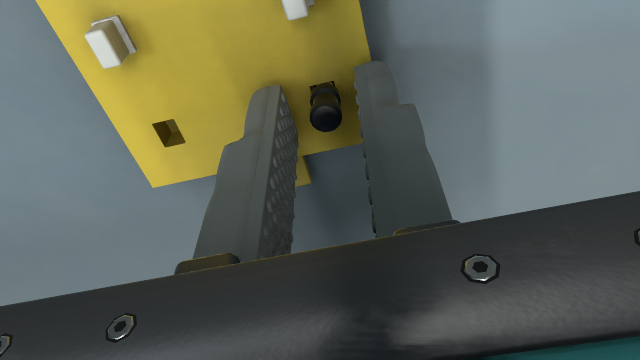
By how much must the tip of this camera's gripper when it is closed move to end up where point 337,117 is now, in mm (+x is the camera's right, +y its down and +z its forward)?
(4, 6, -9)

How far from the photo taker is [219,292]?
0.067m

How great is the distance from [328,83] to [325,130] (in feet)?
0.064

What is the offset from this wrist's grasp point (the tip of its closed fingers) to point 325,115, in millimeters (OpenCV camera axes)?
(0, 6, -9)

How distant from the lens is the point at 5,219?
0.675 ft

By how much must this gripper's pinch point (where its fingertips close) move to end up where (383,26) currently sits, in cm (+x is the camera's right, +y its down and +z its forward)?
(1.9, -2.5, 0.2)

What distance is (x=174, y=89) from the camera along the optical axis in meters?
0.151

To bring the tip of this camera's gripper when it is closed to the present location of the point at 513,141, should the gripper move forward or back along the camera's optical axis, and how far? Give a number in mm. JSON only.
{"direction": "forward", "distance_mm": 30}

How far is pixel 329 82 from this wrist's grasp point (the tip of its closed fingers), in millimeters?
9

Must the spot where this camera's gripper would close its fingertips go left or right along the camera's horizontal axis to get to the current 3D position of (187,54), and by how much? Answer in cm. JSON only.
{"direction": "left", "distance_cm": 4.2}

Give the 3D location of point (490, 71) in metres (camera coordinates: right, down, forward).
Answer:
(0.060, -0.038, 0.163)

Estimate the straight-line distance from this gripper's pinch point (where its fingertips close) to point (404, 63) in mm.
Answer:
33

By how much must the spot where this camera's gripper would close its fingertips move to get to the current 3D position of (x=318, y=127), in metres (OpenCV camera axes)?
(-0.002, 0.009, -0.007)

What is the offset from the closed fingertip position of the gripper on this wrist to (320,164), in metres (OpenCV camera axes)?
(-0.001, 0.019, 0.037)

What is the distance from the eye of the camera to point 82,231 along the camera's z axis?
0.211 metres

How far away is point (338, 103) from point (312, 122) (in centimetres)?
1.3

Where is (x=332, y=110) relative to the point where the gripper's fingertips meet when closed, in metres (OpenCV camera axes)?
(0.002, 0.004, -0.011)

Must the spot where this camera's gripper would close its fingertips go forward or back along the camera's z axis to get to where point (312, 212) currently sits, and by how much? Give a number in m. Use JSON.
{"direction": "forward", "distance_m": 0.053}

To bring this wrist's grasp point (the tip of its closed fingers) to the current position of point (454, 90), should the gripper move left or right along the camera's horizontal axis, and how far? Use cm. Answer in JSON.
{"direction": "right", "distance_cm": 4.7}
